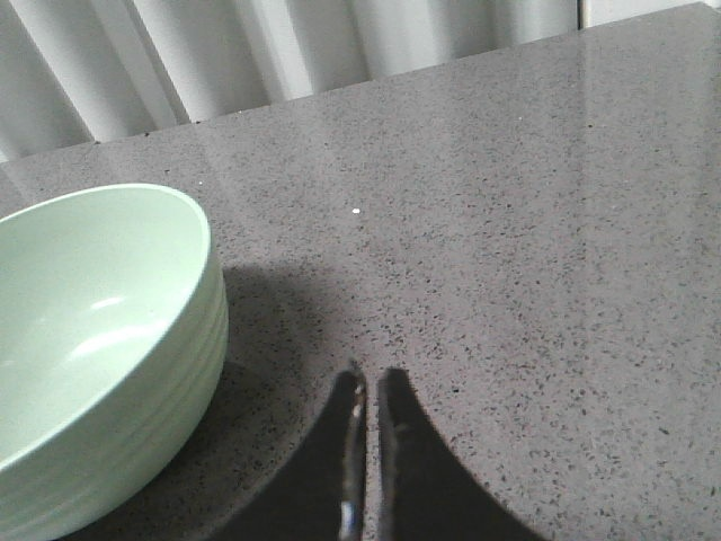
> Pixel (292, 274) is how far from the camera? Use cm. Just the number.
36.9
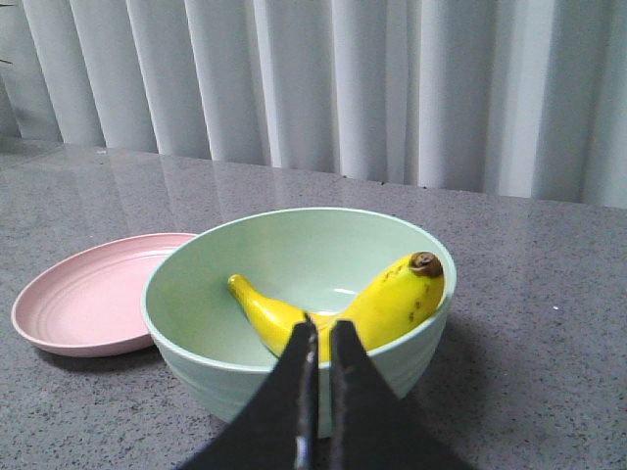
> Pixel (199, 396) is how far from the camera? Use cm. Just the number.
25.9
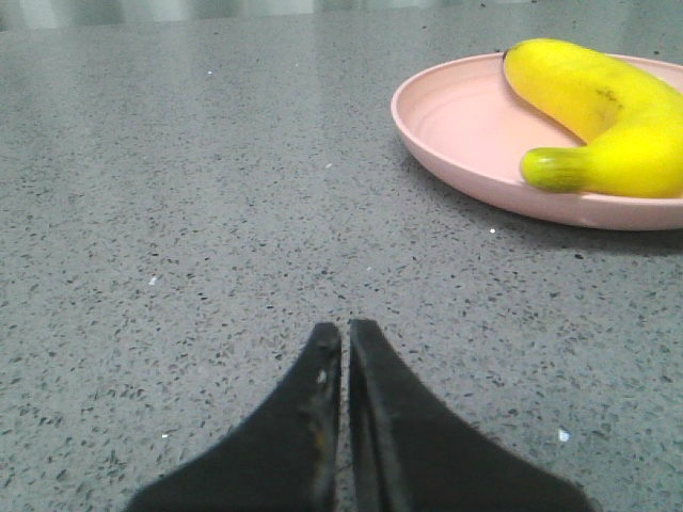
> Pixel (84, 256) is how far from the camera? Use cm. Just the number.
22.5
